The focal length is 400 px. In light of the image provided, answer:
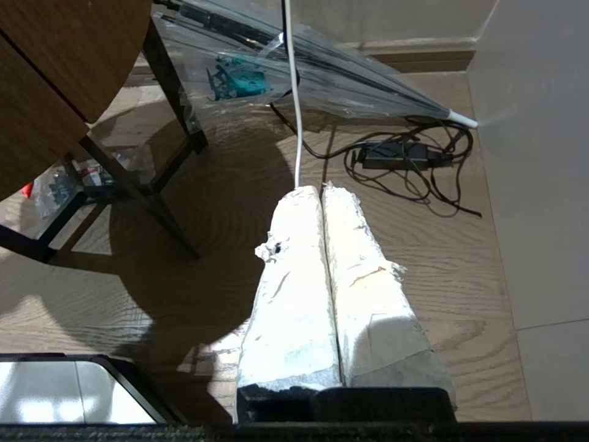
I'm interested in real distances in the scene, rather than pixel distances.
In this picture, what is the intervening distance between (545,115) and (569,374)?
330 millimetres

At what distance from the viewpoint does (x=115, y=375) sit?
0.389 meters

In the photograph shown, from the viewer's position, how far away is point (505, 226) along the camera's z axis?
63.3 cm

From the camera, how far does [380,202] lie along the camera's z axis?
2.284 feet

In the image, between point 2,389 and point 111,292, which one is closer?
point 2,389

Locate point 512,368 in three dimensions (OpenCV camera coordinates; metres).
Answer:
(0.333, 0.226, 0.602)

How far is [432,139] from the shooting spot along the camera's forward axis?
0.732 m

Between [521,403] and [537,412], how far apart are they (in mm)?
24

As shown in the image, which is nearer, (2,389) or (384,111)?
(2,389)

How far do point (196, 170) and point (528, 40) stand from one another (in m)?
0.567

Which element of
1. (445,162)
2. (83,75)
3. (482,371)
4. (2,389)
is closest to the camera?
(83,75)

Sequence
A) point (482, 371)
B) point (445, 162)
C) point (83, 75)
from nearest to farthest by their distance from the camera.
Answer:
1. point (83, 75)
2. point (482, 371)
3. point (445, 162)

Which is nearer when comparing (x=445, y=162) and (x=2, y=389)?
(x=2, y=389)

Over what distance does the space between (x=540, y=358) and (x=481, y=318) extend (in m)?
0.098

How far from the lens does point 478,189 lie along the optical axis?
69.0cm

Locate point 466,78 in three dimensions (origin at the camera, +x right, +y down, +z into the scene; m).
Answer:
(0.335, -0.278, 0.771)

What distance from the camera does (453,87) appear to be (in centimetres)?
76.6

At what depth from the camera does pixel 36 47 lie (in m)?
0.217

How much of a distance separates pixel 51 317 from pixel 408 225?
641mm

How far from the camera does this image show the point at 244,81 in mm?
625

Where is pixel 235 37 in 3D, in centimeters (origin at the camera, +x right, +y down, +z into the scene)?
(-9.4, -28.6, 61.2)

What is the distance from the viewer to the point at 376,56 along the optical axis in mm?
748

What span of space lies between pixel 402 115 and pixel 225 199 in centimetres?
36.3
